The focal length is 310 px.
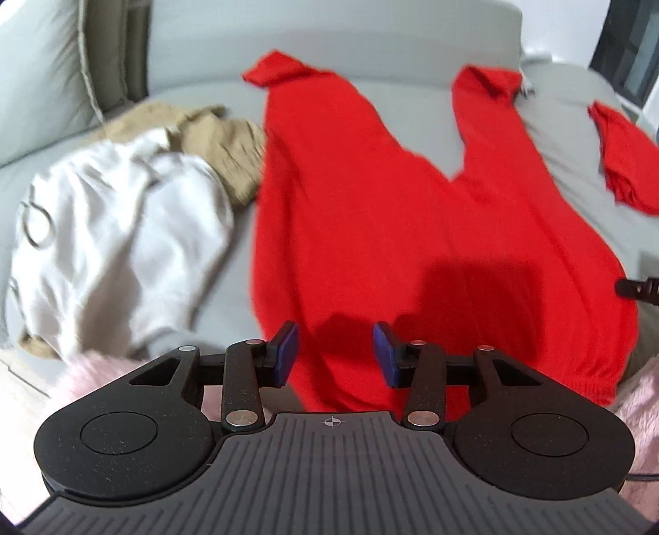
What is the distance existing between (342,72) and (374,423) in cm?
65.3

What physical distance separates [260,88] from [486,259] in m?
0.493

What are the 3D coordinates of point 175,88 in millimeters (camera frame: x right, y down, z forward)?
(-365, -390, 541)

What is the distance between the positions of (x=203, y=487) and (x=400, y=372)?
75 millimetres

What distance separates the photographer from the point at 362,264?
0.828ft

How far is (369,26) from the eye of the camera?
0.495 m

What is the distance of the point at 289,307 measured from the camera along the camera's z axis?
0.706 ft

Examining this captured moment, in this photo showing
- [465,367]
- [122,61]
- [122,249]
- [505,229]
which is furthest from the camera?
[122,61]

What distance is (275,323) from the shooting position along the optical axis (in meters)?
0.203

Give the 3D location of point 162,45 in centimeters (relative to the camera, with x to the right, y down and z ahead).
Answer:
(-41.5, -51.0, 50.1)

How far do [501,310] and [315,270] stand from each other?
15.3cm

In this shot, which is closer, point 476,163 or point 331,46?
point 476,163

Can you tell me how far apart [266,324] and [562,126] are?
0.596 m

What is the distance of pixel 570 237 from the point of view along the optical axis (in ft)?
0.972

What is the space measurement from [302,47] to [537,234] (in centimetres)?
56.0

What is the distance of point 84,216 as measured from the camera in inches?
7.58

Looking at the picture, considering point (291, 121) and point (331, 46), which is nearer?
point (291, 121)

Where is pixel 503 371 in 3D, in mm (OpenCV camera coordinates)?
(53, 35, 84)

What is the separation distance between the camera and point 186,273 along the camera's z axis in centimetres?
21.6

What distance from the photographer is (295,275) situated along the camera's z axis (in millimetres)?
239

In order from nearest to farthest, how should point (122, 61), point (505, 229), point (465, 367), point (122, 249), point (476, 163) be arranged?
point (465, 367) < point (122, 249) < point (505, 229) < point (476, 163) < point (122, 61)

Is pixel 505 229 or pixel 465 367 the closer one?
pixel 465 367

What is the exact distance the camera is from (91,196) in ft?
0.676
